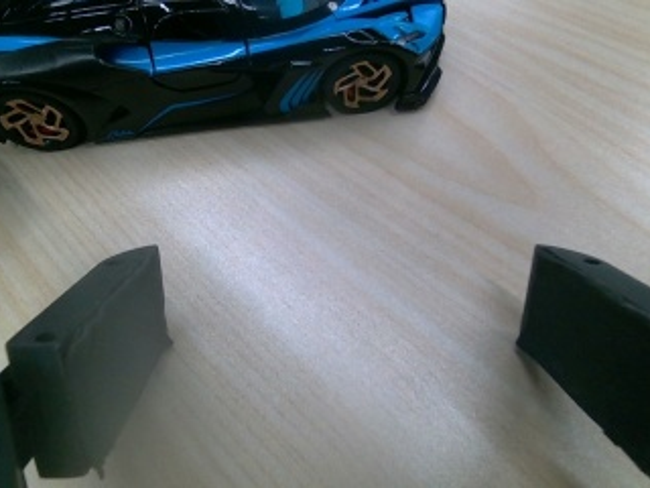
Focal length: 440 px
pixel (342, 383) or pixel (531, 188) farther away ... Pixel (531, 188).
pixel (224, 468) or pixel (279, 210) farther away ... Pixel (279, 210).
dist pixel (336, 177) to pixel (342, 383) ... 5.5 centimetres.
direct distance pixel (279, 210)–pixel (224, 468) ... 6.2 centimetres.
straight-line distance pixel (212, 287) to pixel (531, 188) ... 8.9 centimetres.
